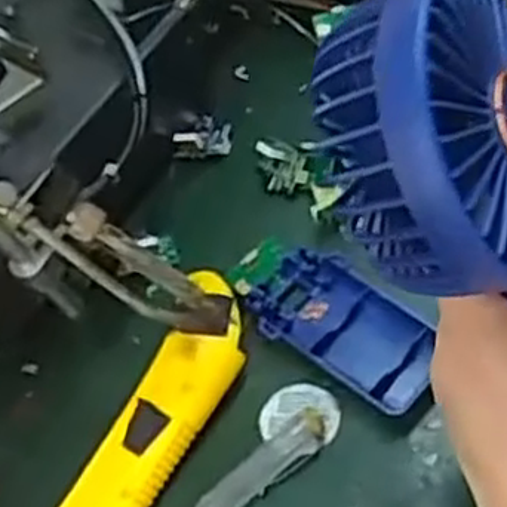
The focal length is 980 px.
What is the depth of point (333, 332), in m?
0.436
